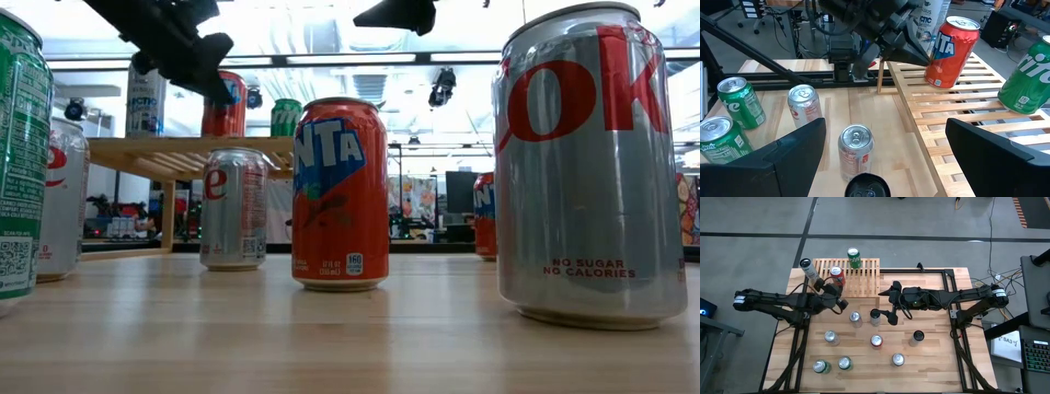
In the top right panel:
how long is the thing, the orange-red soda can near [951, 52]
The true length of the orange-red soda can near [951, 52], not its pixel size, is 127 mm.
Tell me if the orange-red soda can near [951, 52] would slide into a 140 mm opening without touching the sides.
Yep.
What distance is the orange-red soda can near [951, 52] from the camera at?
In this image, the depth of the orange-red soda can near [951, 52] is roughly 296 mm.
